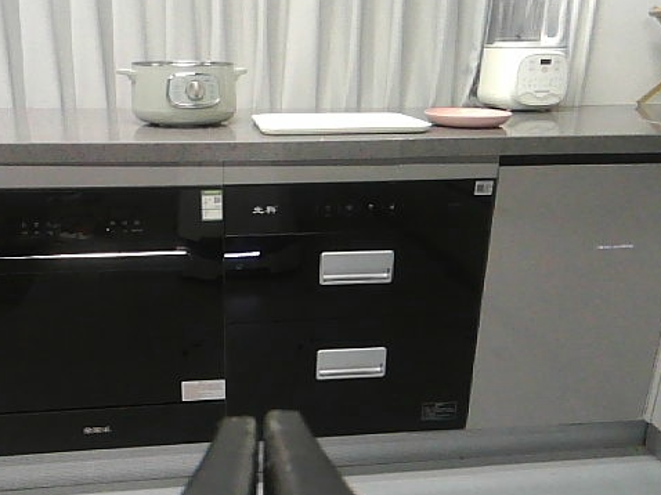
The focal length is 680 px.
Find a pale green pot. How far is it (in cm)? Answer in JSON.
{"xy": [183, 91], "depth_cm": 148.6}
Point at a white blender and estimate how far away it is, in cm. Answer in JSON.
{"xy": [524, 53], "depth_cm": 178.7}
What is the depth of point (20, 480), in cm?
158.9
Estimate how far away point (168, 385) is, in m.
1.54
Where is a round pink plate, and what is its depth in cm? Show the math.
Pixel: (466, 118)
Opposite edges: (427, 117), (509, 117)
Apparent size = 509 - 427 = 82 px
Actual size ~ 18.0 cm
Depth = focal length * actual size / apparent size = 680 * 18.0 / 82 = 149.3 cm
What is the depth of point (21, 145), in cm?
132.2
